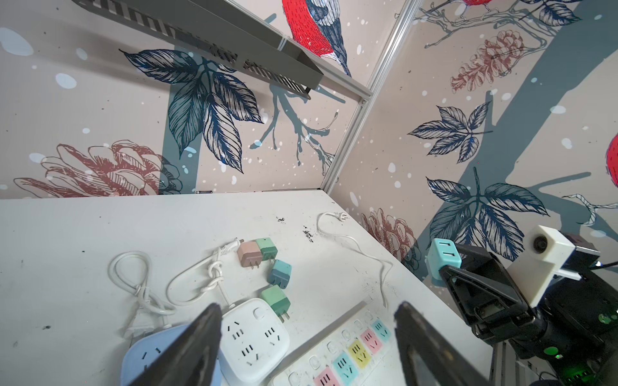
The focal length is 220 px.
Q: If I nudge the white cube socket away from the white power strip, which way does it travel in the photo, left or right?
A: left
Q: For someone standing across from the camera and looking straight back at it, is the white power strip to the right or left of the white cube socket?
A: left
